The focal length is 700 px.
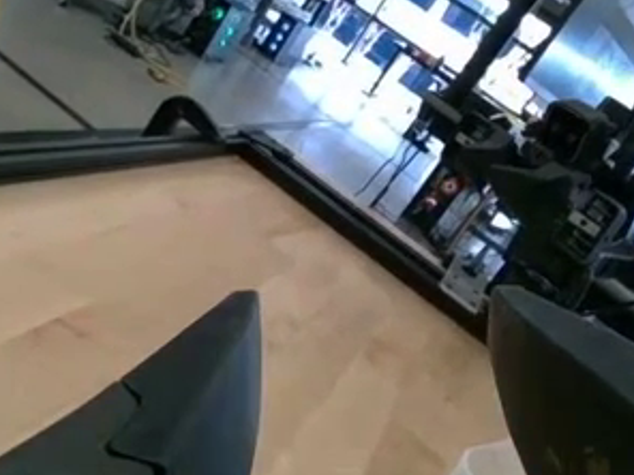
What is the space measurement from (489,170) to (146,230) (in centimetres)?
28.8

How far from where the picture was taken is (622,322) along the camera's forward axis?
44.83 inches

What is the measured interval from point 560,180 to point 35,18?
3772mm

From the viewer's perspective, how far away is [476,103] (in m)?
1.403

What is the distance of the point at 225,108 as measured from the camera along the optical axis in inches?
153.10

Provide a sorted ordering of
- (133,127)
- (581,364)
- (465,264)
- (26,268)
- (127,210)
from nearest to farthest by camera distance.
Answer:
(581,364)
(26,268)
(127,210)
(465,264)
(133,127)

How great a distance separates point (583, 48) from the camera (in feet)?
4.291

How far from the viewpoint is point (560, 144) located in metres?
0.625

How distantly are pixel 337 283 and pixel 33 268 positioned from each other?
0.322 meters

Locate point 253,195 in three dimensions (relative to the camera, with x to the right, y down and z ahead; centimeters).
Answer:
(-6.8, -4.6, 74.0)

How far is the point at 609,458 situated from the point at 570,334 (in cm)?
1.7

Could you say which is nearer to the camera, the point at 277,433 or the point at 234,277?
the point at 277,433

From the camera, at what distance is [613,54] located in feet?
4.581

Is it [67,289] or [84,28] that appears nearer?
[67,289]

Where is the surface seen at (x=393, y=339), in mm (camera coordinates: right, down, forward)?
(68, 91, 638)

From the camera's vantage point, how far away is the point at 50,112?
284.9cm

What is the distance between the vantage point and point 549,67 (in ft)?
4.125

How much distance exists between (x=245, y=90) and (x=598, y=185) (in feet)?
12.955

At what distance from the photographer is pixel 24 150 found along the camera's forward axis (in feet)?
1.597

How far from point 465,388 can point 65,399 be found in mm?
397

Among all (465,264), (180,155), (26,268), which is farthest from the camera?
(465,264)

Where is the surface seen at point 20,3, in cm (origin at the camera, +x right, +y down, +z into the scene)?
(-165.6, -130.9, 374.9)

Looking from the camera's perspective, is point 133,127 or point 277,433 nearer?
point 277,433
